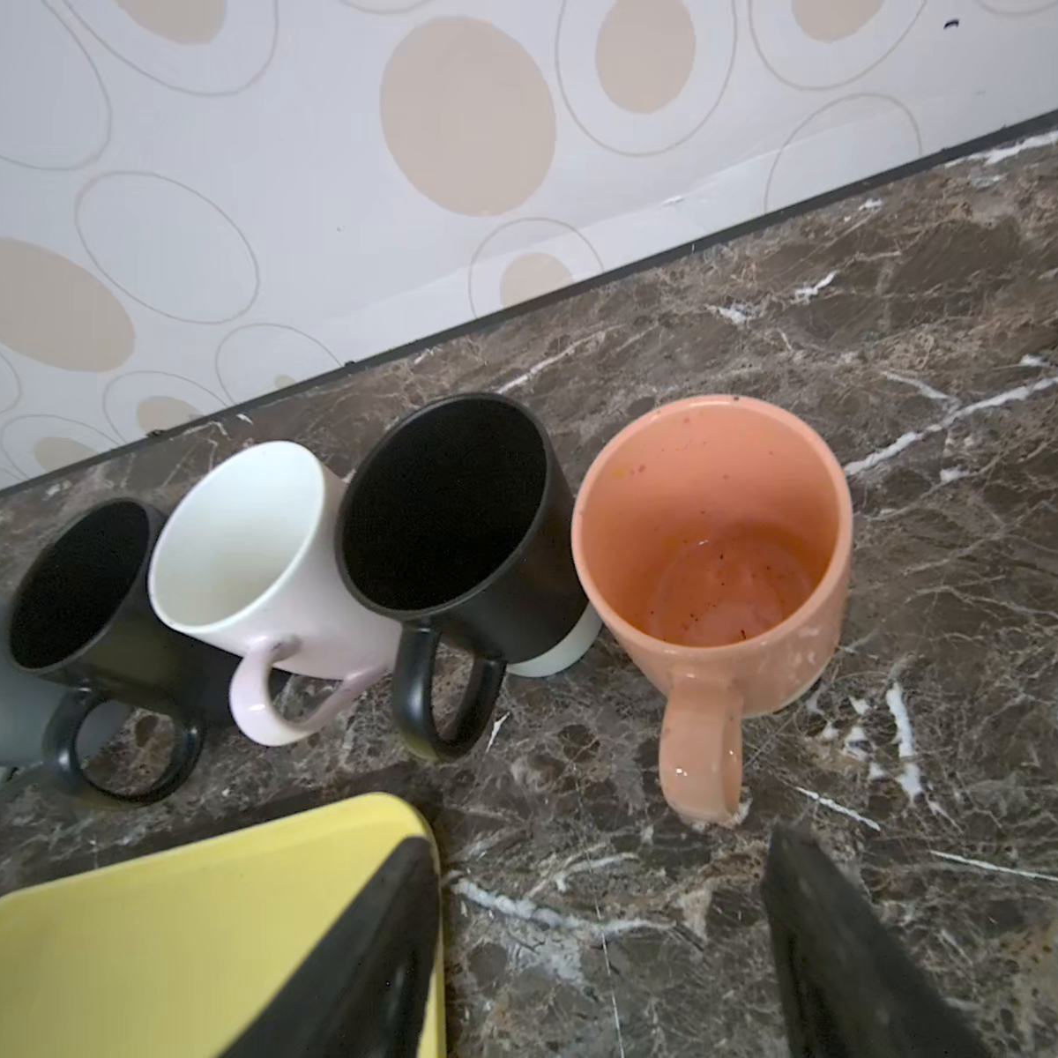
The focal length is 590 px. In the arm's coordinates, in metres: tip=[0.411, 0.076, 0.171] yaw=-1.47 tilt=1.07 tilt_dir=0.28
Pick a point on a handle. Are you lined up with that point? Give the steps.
Handle: pixel (707, 707)
Spot straight below the gripper: (727, 902)
Offset right in the image ≈ 0.010 m (measured parallel to the ground, though from here the point appears left of the landing spot)
Offset up in the image ≈ 0.043 m
Image right, in the arm's axes = (cos(yaw), sin(yaw)) = (cos(-1.47), sin(-1.47)) = (0.101, -0.995)
Image up, in the arm's axes = (-sin(yaw), cos(yaw)) = (0.995, 0.101)
Move = offset right × image right + offset up × image up = 0.010 × (0.101, -0.995) + 0.043 × (0.995, 0.101) = (0.044, -0.006) m
New position = tip + move = (0.411, 0.076) + (0.044, -0.006) = (0.455, 0.070) m
Length of the move = √(0.044² + (-0.006)²) = 0.044 m
Lined up (within 0.02 m)? 0.044 ≥ 0.02, so no
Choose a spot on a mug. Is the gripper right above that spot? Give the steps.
Mug: pixel (455, 509)
Spot straight below the gripper: (727, 902)
Offset right in the image ≈ -0.095 m
Offset up in the image ≈ 0.141 m
Image right, in the arm's axes = (cos(yaw), sin(yaw)) = (cos(-1.47), sin(-1.47)) = (0.101, -0.995)
Image up, in the arm's axes = (-sin(yaw), cos(yaw)) = (0.995, 0.101)
Move = offset right × image right + offset up × image up = -0.095 × (0.101, -0.995) + 0.141 × (0.995, 0.101) = (0.131, 0.109) m
New position = tip + move = (0.411, 0.076) + (0.131, 0.109) = (0.542, 0.185) m
Length of the move = √(0.131² + 0.109²) = 0.170 m
Lined up (within 0.02 m)? 0.170 ≥ 0.02, so no
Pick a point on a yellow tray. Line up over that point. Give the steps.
Yellow tray: pixel (125, 960)
Spot straight below the gripper: (727, 902)
Offset right in the image ≈ -0.278 m
Offset up in the image ≈ -0.017 m
Image right, in the arm's axes = (cos(yaw), sin(yaw)) = (cos(-1.47), sin(-1.47)) = (0.101, -0.995)
Image up, in the arm's axes = (-sin(yaw), cos(yaw)) = (0.995, 0.101)
Move = offset right × image right + offset up × image up = -0.278 × (0.101, -0.995) + (-0.017) × (0.995, 0.101) = (-0.045, 0.275) m
New position = tip + move = (0.411, 0.076) + (-0.045, 0.275) = (0.366, 0.351) m
Length of the move = √((-0.045)² + 0.275²) = 0.279 m
Lined up before moving (within 0.02 m)? 0.279 ≥ 0.02, so no
